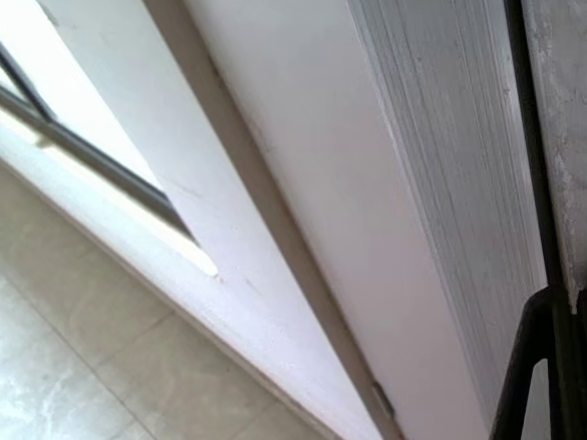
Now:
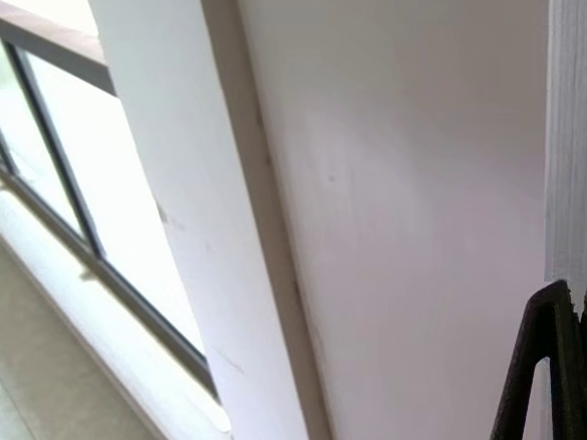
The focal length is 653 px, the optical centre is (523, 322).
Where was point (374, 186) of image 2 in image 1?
out of view
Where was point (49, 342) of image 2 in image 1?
[41, 228]
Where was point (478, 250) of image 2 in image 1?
out of view
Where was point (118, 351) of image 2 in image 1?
[102, 220]
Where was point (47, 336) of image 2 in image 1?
[37, 222]
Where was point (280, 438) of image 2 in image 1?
[258, 264]
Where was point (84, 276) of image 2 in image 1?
[41, 144]
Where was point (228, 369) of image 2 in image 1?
[189, 200]
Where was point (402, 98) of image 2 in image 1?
out of view
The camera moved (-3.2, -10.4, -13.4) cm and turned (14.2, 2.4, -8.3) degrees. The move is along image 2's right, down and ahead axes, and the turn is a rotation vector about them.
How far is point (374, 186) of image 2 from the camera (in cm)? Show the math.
In image 1: out of view, so can't triangulate
Estimated depth ≈ 63.1 cm
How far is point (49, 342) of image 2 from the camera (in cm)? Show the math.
In image 1: (41, 228)
Lens distortion: too large to triangulate
Estimated depth ≈ 256.9 cm
